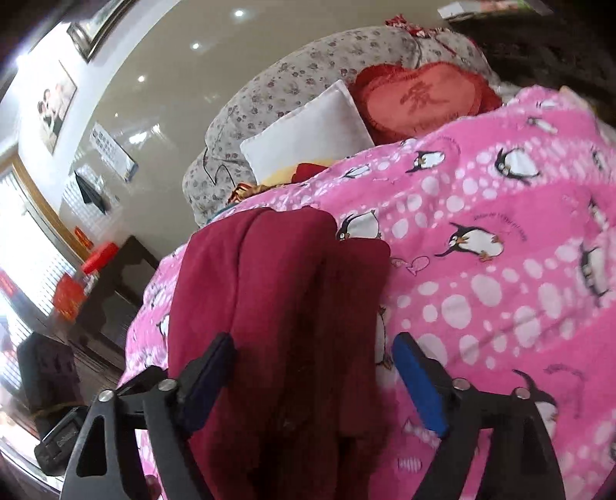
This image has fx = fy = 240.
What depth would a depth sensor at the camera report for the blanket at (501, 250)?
0.121 metres.

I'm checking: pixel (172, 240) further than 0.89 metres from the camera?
Yep.

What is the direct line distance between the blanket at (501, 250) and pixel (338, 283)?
0.115 metres.

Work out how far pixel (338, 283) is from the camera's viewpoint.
0.146 metres.

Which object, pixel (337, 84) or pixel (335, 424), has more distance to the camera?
Pixel (337, 84).

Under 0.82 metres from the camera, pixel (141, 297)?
Nope.

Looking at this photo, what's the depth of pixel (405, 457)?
0.086 metres.

